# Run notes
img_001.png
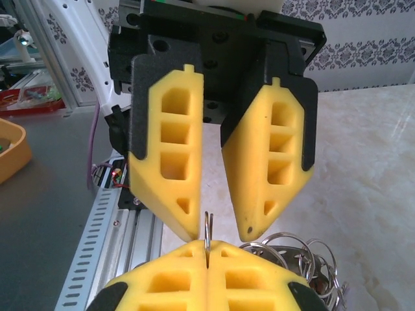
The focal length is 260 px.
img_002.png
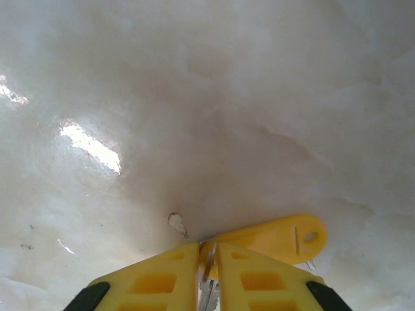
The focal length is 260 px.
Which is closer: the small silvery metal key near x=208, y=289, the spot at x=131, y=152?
The spot at x=131, y=152
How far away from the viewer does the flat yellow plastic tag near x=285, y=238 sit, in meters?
0.095m
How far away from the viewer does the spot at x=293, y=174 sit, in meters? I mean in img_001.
0.105m
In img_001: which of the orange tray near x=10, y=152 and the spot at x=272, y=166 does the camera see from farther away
The orange tray near x=10, y=152
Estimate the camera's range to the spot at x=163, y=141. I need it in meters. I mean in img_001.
0.100m
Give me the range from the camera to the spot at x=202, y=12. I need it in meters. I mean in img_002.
0.068m
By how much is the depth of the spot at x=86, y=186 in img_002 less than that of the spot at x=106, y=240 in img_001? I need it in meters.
0.307m
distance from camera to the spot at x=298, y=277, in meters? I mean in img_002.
0.065m
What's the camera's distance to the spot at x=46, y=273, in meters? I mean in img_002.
0.098m
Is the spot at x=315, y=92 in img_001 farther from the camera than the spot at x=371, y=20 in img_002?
Yes
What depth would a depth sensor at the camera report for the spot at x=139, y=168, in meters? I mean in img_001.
0.089m
